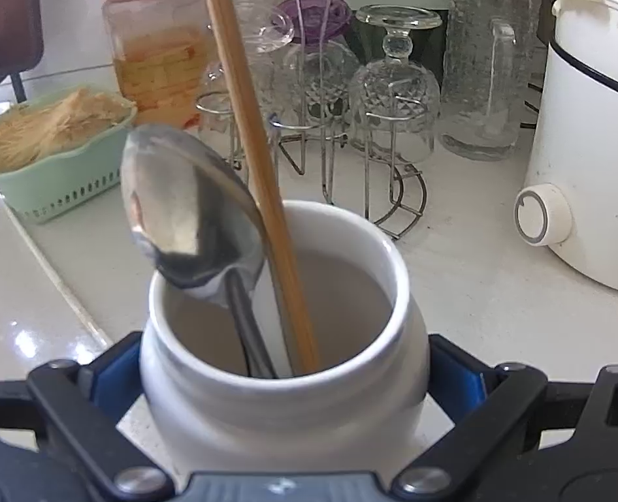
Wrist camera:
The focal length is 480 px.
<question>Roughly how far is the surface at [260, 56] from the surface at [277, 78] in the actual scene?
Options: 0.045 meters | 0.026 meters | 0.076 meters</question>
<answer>0.026 meters</answer>
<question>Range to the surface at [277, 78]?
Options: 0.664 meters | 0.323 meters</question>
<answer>0.323 meters</answer>
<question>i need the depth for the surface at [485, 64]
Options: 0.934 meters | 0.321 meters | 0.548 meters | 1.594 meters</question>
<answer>0.321 meters</answer>
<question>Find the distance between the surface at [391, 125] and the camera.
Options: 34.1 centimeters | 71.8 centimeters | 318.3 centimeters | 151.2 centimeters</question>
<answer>34.1 centimeters</answer>
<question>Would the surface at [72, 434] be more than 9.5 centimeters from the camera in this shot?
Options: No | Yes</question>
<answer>No</answer>
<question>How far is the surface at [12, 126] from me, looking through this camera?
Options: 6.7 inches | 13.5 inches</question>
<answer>13.5 inches</answer>
